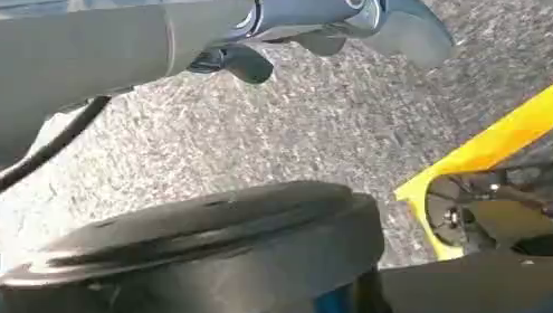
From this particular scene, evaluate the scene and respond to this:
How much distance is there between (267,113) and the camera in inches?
13.03

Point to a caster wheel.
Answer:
[535, 200]

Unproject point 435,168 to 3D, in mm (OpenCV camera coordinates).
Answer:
(86, 6, 256)

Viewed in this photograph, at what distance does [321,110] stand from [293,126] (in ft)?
0.079

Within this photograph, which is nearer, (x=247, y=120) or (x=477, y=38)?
(x=477, y=38)

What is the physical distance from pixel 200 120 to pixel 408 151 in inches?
6.64

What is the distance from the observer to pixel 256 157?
33.7cm

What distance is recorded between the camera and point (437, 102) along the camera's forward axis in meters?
0.256

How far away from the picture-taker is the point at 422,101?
0.261 m

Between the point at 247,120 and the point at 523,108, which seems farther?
the point at 247,120

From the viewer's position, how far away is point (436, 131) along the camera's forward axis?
0.256 metres

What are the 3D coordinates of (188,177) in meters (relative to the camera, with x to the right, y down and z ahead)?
(-0.066, 0.016, 0.380)

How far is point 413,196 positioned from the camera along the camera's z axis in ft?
0.868

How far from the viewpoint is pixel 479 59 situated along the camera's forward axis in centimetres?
24.0

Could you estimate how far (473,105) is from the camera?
0.798 ft

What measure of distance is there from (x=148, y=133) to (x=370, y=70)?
0.683 feet

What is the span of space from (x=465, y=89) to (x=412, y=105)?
0.099 feet
